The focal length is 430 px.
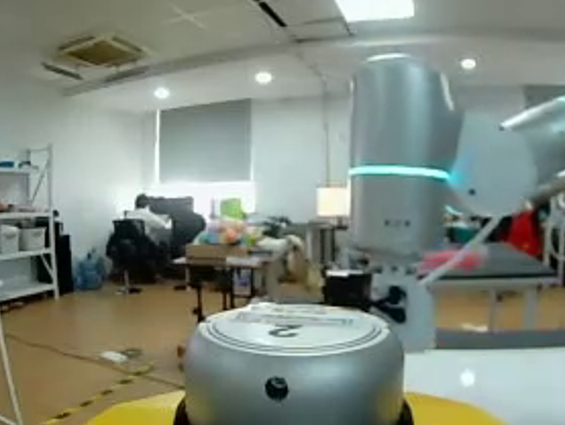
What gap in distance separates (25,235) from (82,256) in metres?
1.031

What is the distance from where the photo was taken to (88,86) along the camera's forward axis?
15.563ft

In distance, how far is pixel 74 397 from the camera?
2.052 m

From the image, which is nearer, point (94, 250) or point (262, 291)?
point (262, 291)

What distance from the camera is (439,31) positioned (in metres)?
3.640

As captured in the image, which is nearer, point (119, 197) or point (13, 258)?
point (13, 258)

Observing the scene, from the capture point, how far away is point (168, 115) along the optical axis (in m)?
5.534

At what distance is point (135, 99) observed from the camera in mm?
5248

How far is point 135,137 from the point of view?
5.878 metres

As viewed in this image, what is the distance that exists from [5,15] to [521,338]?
390.7 cm

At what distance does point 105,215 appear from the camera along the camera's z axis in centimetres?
541.4

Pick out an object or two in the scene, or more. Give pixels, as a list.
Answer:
- upright inspection probe [294, 356]

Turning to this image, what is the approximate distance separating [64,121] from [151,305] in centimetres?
260.3

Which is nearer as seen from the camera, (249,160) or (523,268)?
(523,268)

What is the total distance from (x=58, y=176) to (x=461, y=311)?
471.2 cm

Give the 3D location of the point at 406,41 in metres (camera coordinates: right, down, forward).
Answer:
(1.168, -1.620, 3.754)

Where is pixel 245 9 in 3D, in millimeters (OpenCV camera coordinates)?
(-320, -1694, 3324)

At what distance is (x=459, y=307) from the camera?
11.790 feet
